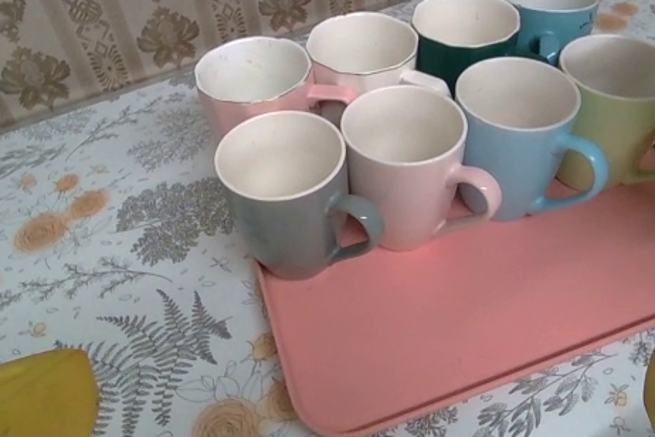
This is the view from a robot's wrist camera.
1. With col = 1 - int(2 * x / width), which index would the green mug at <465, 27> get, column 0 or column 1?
Column 0.
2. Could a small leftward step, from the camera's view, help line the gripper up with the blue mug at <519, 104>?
No.
